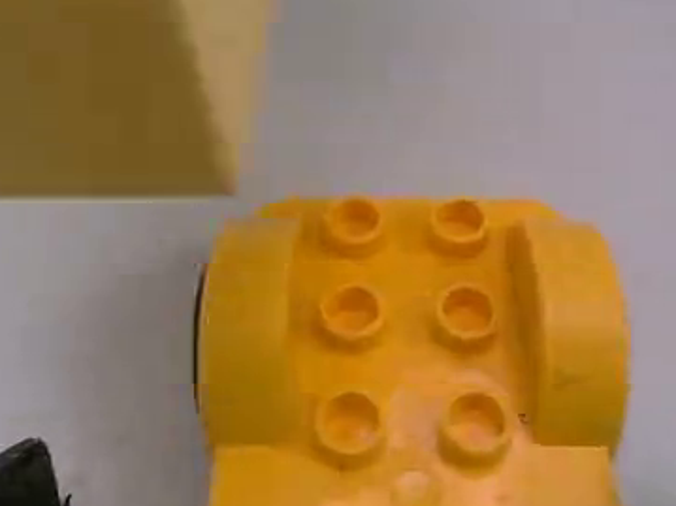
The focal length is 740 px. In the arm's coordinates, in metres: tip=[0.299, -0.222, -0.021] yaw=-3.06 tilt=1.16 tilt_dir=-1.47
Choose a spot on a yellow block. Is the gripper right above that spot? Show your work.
Yellow block: pixel (411, 390)
Where the gripper would land: (379, 476)
Offset right in the image ≈ 0.005 m
Offset up in the image ≈ 0.011 m
Image right, in the arm's axes = (cos(yaw), sin(yaw)) = (cos(-3.06), sin(-3.06)) = (-0.997, -0.082)
Image up, in the arm's axes = (-sin(yaw), cos(yaw)) = (0.082, -0.997)
Move = offset right × image right + offset up × image up = 0.005 × (-0.997, -0.082) + 0.011 × (0.082, -0.997) = (-0.004, -0.011) m
Target = tip + move = (0.299, -0.222) + (-0.004, -0.011) = (0.295, -0.233) m
Length of the move = √((-0.004)² + (-0.011)²) = 0.012 m
Lined up (within 0.02 m)? 0.012 < 0.02, so yes
